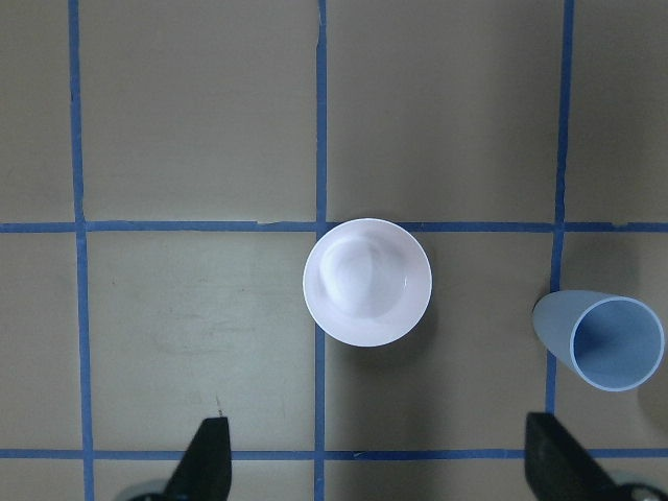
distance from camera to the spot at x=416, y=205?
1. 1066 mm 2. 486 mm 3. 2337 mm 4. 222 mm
2. 486 mm

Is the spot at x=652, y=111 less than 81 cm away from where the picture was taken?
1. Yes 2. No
1. Yes

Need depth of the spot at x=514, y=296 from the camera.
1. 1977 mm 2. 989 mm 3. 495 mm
3. 495 mm

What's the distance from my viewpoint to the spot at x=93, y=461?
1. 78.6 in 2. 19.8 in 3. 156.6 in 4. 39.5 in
2. 19.8 in

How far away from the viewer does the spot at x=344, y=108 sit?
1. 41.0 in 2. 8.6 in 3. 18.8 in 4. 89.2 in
3. 18.8 in

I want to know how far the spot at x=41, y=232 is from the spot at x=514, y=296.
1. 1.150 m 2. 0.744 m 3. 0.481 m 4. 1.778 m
3. 0.481 m

